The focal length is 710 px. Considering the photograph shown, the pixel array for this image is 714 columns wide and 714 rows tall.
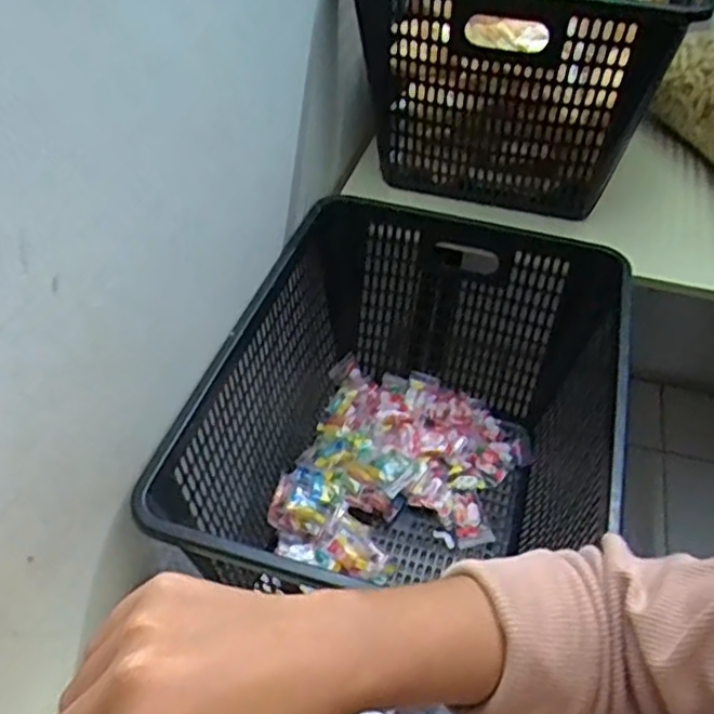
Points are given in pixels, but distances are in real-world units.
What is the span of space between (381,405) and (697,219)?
53.8 cm

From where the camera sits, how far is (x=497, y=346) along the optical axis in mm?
1078

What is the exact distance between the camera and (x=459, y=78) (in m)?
0.892

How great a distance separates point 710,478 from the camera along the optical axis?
68.97 inches

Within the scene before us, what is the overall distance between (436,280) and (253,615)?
831mm

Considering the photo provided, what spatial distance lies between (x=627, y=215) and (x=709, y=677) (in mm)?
834

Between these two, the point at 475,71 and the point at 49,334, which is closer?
the point at 49,334

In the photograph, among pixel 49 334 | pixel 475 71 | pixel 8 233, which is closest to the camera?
pixel 8 233

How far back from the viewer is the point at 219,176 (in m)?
0.707

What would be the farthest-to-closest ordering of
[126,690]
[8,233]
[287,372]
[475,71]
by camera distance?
[287,372] → [475,71] → [8,233] → [126,690]

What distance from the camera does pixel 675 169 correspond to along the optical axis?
1009 millimetres

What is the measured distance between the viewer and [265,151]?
817 millimetres

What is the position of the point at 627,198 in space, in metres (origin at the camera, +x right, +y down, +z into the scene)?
(0.378, -0.221, 0.990)

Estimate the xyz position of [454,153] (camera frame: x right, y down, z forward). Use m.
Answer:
(0.137, -0.286, 0.997)

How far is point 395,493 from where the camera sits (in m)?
0.999

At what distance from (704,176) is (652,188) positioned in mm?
132

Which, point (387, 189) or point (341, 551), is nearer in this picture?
point (341, 551)

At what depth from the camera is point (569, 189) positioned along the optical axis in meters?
0.977

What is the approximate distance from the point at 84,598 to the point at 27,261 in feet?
1.010

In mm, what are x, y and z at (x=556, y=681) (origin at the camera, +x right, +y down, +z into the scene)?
(90, 146, 318)

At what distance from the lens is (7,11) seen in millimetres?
388

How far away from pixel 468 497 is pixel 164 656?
2.721 ft

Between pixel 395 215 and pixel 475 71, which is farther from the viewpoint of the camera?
pixel 395 215
